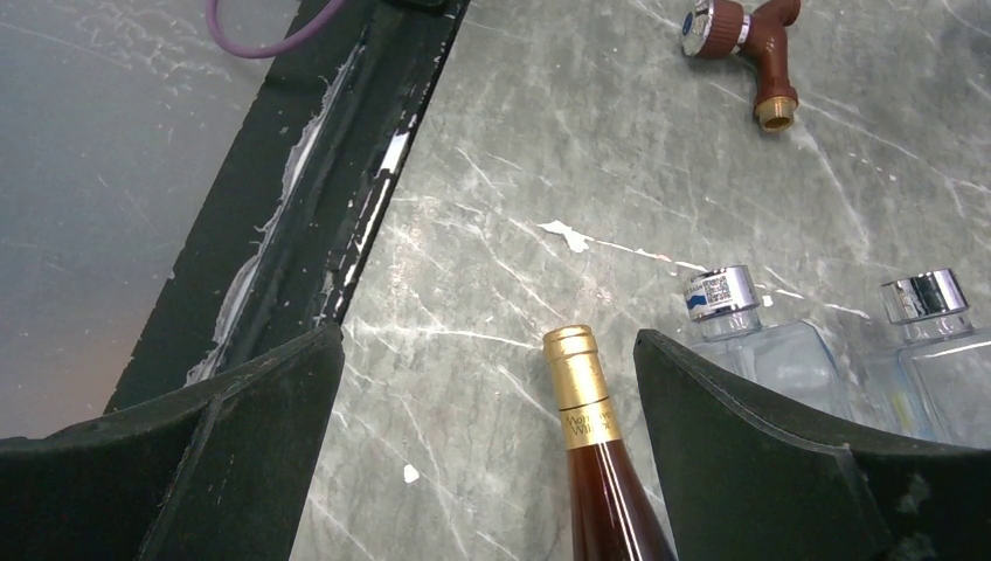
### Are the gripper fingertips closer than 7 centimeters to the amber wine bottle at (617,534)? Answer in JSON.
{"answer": false}

